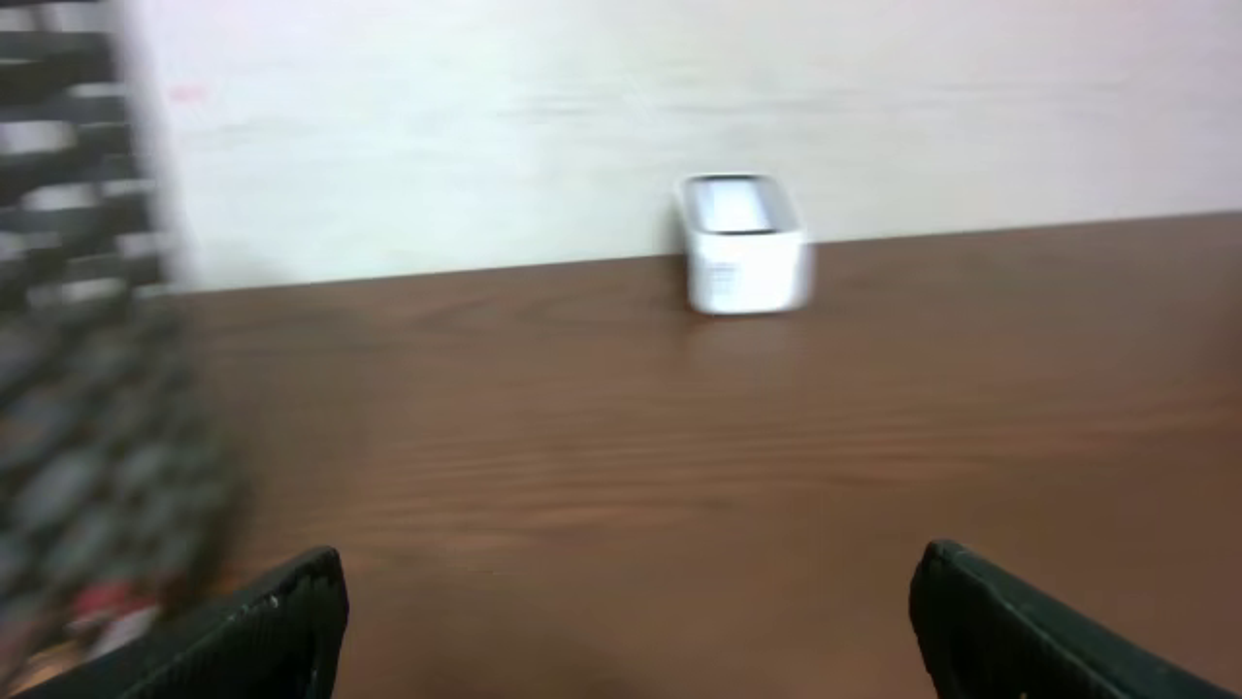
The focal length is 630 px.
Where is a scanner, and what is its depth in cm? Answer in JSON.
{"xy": [740, 270], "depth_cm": 51.0}
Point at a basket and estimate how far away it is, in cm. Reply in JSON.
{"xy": [88, 447], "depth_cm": 20.7}
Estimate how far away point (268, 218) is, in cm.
53.6
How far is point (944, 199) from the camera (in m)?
0.680
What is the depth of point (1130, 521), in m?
0.337
